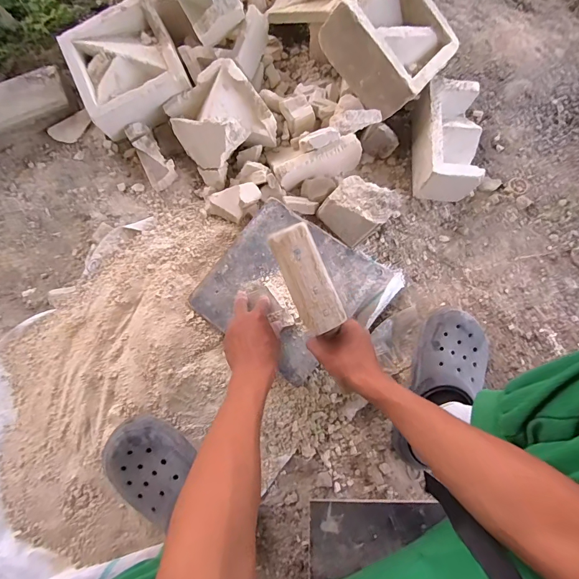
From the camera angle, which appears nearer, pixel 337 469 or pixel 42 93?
pixel 337 469

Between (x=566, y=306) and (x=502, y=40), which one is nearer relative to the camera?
(x=566, y=306)

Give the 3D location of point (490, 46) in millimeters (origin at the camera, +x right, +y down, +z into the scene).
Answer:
(436, -527, 791)

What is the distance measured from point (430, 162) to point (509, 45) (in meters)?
0.40

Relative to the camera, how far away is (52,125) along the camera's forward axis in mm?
753

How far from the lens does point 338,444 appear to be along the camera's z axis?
638mm

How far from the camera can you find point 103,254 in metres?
0.68

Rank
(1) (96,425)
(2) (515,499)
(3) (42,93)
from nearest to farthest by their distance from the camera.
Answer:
(2) (515,499) → (1) (96,425) → (3) (42,93)

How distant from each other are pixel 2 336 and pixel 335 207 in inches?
26.07

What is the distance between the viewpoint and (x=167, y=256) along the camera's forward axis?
649 mm

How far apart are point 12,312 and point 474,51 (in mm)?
1082

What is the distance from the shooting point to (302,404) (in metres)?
0.62

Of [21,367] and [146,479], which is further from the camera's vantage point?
[21,367]

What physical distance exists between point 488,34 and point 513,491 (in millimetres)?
908

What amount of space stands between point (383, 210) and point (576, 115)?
526 mm

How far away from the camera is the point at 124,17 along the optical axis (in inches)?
28.04

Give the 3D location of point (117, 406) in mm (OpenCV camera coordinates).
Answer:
(-278, 189, 589)

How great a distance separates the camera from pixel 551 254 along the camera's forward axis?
70.2cm

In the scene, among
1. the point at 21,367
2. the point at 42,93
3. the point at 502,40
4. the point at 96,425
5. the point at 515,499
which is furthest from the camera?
the point at 502,40

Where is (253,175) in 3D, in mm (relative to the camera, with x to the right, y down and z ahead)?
(-68, -217, 693)

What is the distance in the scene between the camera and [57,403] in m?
0.60

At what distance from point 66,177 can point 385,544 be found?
2.838 feet

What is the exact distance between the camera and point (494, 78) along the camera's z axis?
77.0 cm
